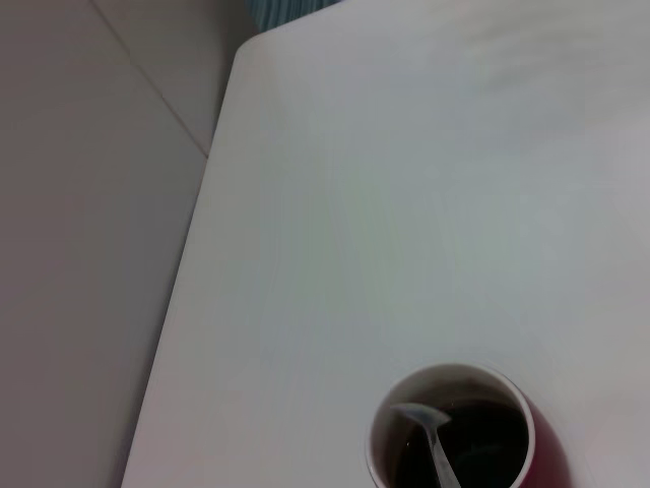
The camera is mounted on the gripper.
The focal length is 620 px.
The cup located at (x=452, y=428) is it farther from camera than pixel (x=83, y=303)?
No
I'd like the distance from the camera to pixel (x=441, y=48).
The depth is 62.1 centimeters.
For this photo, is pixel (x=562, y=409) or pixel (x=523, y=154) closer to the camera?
Going with pixel (x=562, y=409).
